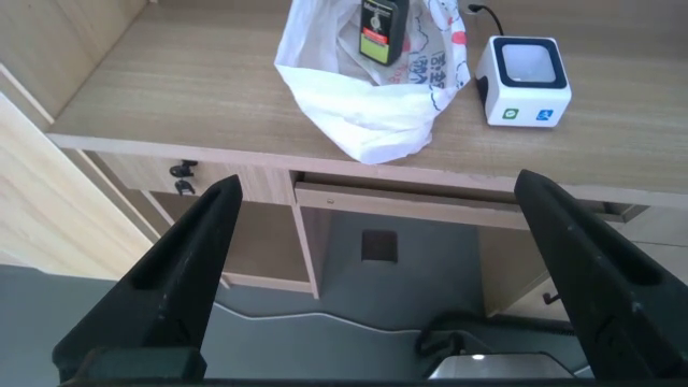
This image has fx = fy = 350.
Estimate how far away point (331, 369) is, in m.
0.940
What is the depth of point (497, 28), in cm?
61.6
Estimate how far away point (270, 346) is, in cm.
96.8
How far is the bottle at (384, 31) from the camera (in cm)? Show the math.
Physical size ≈ 6.5 cm
Edges: (360, 30), (405, 33)
Size in the image = √((405 - 360)² + (33 - 30)²) = 45 px
Distance from the camera = focal length · physical size / size in the image = 350 · 6.5 / 45 = 50.6 cm
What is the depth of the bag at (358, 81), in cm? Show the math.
Physical size ≈ 22.2 cm
Edges: (285, 81), (467, 81)
Size in the image = 467 - 285 = 182 px
Distance from the camera = focal length · physical size / size in the image = 350 · 22.2 / 182 = 42.7 cm
